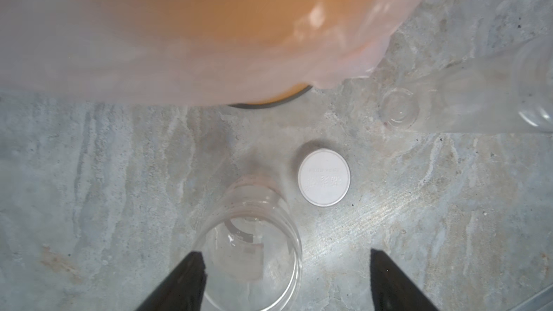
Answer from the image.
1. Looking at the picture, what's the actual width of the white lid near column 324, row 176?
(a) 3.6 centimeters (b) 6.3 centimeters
(b)
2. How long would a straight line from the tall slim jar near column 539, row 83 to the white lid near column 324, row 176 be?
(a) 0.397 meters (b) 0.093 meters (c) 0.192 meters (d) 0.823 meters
(c)
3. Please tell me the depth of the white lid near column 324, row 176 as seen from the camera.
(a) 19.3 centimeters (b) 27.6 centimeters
(b)
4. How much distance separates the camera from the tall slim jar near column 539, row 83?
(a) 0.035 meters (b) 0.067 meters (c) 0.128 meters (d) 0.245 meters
(c)
